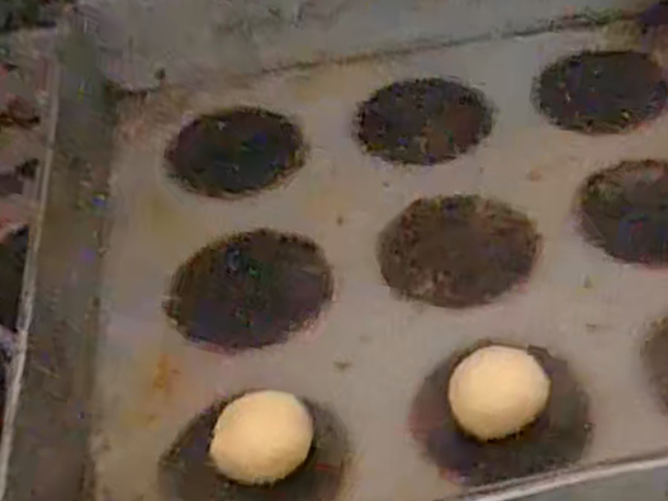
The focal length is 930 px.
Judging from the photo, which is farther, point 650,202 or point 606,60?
point 606,60

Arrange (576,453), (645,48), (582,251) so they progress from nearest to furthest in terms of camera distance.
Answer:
(576,453) < (582,251) < (645,48)

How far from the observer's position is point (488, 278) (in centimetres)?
50.8

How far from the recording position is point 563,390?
45.0cm

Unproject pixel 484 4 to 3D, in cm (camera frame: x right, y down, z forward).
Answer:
(10.7, -17.0, 66.4)

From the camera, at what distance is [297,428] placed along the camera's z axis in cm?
43.0

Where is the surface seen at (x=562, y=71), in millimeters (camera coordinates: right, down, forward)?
(154, -119, 625)

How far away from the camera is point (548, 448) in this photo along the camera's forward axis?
0.427 meters

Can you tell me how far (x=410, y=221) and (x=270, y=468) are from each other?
18.5 cm

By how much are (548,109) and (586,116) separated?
0.025 m

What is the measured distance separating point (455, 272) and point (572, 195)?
0.305 feet

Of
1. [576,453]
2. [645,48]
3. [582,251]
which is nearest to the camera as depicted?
[576,453]

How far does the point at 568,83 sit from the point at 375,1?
0.474ft

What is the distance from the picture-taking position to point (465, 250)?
52.3cm

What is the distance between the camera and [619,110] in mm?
593

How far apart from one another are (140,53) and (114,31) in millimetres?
20

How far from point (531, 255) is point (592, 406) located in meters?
0.109

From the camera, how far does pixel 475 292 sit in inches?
19.79

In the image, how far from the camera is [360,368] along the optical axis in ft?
1.560

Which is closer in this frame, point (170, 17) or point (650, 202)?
point (650, 202)

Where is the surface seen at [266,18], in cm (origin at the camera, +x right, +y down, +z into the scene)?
(-4.1, -15.1, 64.8)

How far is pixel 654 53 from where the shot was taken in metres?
0.619

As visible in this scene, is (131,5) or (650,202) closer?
(650,202)
